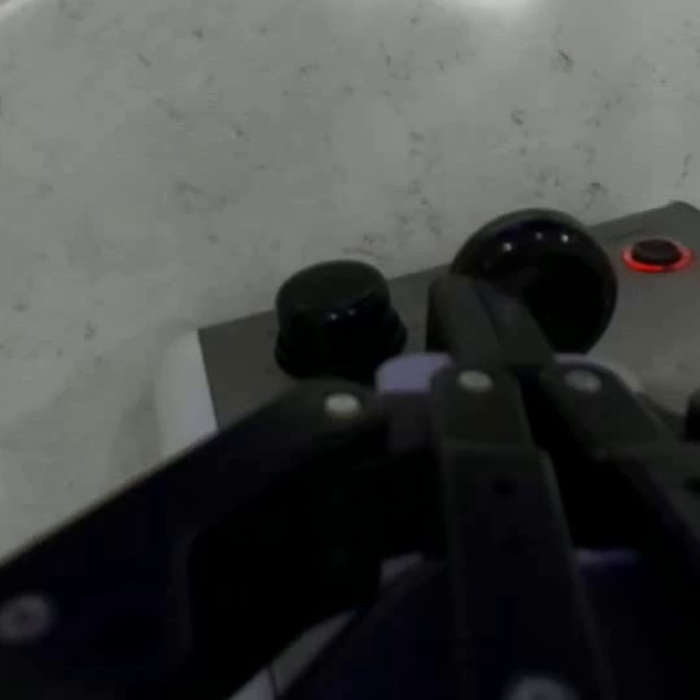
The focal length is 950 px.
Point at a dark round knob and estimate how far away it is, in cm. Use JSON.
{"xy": [339, 320], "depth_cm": 19.4}
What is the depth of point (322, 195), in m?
0.249
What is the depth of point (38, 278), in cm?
24.1
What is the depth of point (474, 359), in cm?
13.5
